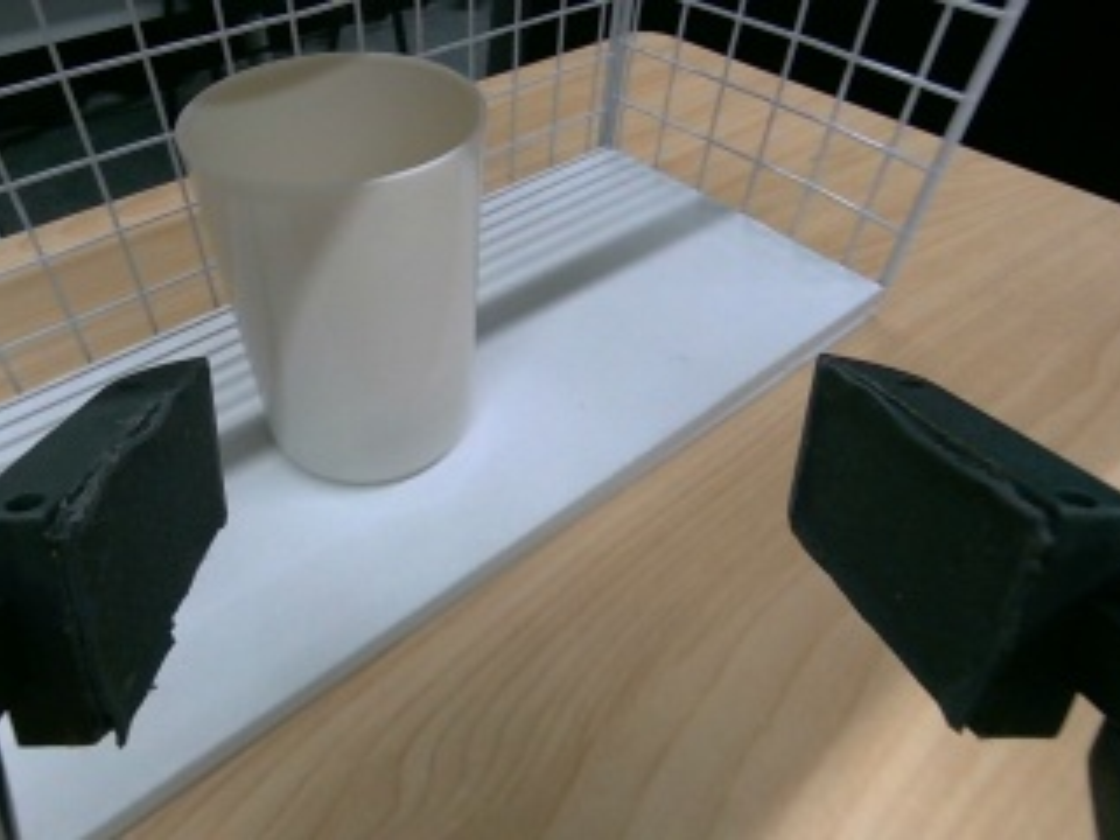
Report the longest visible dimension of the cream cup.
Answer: 11.8 cm, roughly.
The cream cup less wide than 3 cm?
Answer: no
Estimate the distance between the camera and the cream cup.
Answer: Maybe 16.9 cm.
